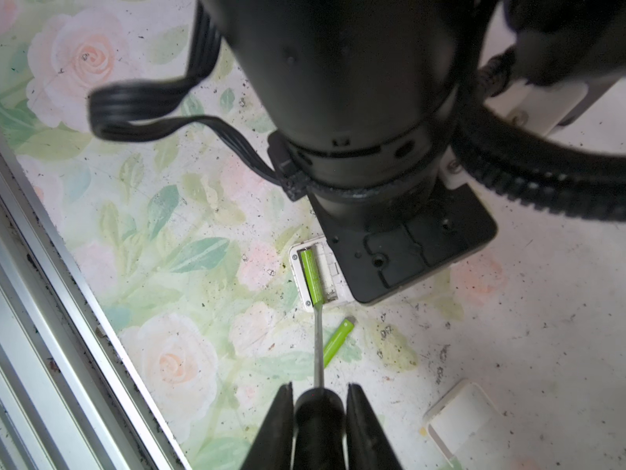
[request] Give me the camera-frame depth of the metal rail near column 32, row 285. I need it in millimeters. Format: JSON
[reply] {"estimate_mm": 231}
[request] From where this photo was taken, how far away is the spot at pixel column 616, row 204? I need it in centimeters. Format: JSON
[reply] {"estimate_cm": 6.0}
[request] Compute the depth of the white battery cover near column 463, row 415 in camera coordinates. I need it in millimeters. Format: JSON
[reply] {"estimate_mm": 205}
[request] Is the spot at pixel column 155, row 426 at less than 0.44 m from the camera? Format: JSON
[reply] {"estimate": true}
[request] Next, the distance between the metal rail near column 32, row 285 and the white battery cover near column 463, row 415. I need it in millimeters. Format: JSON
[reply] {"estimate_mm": 379}
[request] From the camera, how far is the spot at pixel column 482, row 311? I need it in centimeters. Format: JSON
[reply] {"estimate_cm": 22.0}
